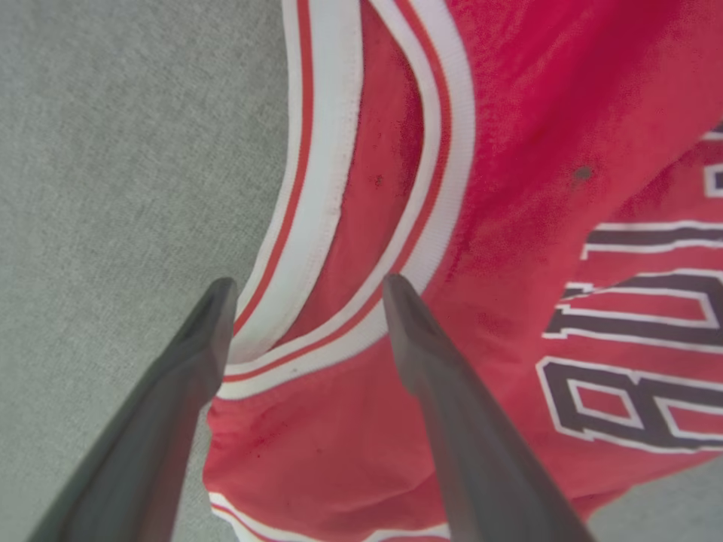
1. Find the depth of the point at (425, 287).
I'd estimate 12.4 cm.
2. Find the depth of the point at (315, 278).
I'd estimate 13.0 cm.
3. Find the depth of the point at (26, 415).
I'd estimate 18.4 cm.
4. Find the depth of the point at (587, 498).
I'd estimate 14.3 cm.
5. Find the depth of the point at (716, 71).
I'd estimate 9.3 cm.
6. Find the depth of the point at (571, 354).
I'd estimate 13.6 cm.
